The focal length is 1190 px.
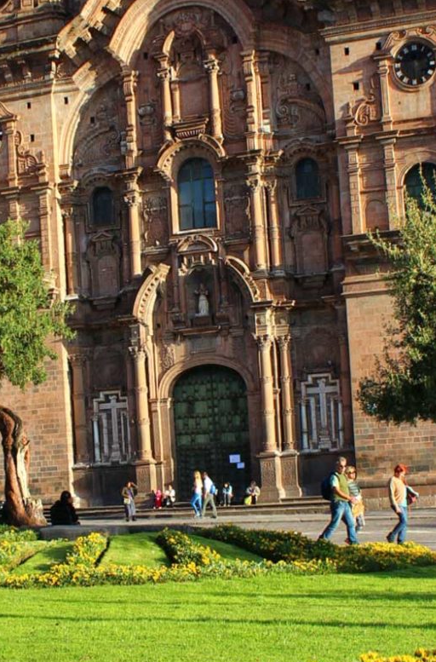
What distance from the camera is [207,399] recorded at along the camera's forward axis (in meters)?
35.1

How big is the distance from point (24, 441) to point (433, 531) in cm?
867

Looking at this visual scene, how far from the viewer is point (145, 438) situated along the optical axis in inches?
1362

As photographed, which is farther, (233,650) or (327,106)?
(327,106)

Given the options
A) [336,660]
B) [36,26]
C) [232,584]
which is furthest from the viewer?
[36,26]

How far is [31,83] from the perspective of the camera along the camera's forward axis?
37178 mm

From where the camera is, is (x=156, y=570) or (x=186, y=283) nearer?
(x=156, y=570)

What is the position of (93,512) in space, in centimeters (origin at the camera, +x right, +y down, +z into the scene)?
(-354, 515, 3365)

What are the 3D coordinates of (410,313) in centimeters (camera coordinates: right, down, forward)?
(300, -27, 1868)

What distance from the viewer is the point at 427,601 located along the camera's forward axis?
39.7 ft

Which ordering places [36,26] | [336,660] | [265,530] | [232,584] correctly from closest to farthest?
[336,660] < [232,584] < [265,530] < [36,26]

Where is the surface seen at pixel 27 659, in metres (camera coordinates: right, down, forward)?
(-1.44, 2.48, 8.93)

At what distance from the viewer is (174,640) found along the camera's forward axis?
979 cm

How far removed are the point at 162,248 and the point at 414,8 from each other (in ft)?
32.4

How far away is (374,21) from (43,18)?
34.7 ft

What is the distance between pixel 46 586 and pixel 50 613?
3.14 m

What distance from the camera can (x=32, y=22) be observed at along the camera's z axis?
37456 millimetres

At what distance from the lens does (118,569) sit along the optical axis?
1592 cm

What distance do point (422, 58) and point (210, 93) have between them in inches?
257

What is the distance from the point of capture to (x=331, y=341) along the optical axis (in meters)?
33.9

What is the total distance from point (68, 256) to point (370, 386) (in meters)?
18.6

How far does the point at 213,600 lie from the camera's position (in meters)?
13.0
